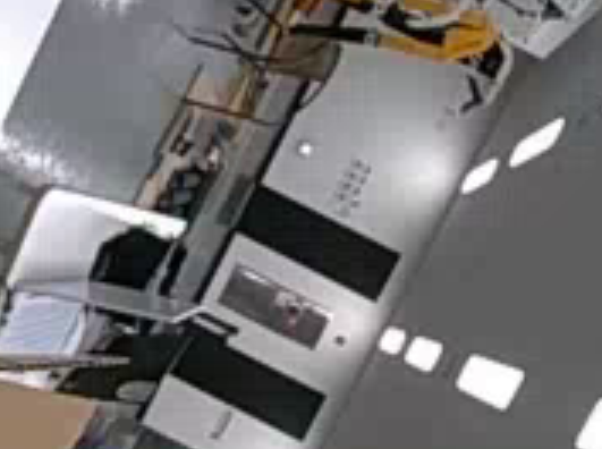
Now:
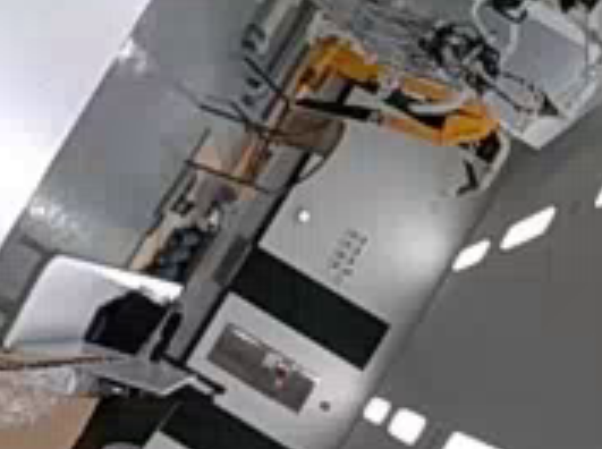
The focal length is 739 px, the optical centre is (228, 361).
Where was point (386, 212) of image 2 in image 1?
[388, 138]
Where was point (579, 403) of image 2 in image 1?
[597, 315]
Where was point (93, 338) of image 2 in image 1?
[98, 277]
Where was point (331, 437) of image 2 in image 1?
[348, 370]
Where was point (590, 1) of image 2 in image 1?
out of view
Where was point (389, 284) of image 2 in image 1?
[397, 212]
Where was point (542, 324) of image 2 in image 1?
[555, 240]
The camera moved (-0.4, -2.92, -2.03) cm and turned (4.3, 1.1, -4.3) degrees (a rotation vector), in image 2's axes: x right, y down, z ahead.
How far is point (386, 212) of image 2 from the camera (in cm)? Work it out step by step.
In image 1: (388, 138)
Lens distortion: small
With the camera's turn undone = (388, 138) rotated by (-4.3, -1.1, 4.3) degrees = (384, 210)
Shift in x = 384 - 386 = -2 px, too small to triangulate
Depth by eye ~ 1041.8 cm
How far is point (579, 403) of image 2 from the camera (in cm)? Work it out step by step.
In image 1: (597, 315)
Lens distortion: small
With the camera's turn undone = (597, 315) rotated by (-4.3, -1.1, 4.3) degrees = (580, 398)
Shift in y = 398 - 403 = -5 px, too small to triangulate
Depth by eye ~ 426.2 cm
